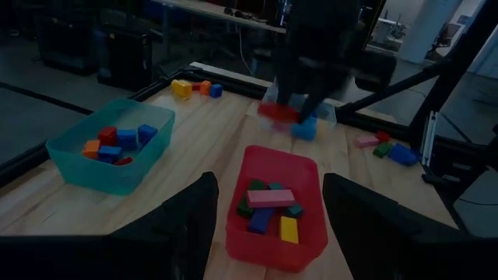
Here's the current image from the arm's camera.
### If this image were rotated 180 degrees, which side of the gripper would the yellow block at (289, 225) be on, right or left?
Left.

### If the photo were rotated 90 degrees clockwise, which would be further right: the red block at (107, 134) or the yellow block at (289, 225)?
The red block.

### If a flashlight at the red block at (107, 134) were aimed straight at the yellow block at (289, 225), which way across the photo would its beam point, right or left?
Right.

